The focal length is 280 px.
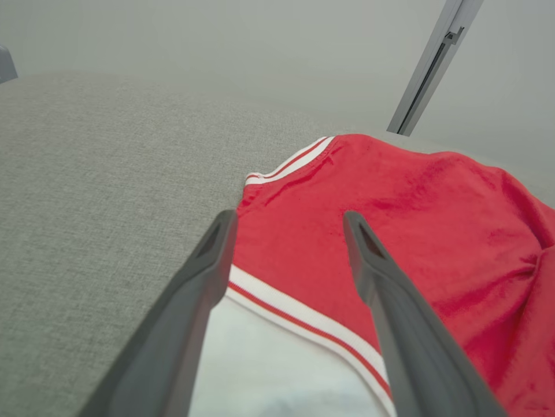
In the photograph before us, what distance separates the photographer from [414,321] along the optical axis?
0.062 metres

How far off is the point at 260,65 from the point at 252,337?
62.1 cm

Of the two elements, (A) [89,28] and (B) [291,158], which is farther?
(A) [89,28]

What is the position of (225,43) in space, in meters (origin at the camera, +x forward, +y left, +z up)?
(0.613, 0.114, 0.361)

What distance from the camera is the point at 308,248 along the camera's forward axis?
187 millimetres

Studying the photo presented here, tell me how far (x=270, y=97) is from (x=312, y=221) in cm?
54.6

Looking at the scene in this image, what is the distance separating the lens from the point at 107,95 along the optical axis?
320mm

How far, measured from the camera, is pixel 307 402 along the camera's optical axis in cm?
13.1

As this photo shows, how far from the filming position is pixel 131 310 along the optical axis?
0.152 metres

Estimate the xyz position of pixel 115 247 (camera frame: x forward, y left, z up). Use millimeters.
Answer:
(176, 96, -23)

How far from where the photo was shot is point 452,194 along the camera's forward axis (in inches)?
9.17

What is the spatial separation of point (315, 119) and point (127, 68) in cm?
55.0

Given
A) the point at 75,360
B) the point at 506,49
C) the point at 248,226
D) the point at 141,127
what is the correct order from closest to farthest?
the point at 75,360
the point at 248,226
the point at 141,127
the point at 506,49

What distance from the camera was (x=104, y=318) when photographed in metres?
0.148

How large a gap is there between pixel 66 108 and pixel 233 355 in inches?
11.46

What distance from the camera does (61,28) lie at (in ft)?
2.094

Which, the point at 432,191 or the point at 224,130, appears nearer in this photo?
the point at 432,191

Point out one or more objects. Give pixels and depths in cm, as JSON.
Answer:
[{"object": "white panel", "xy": [272, 370], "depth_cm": 14.1}]
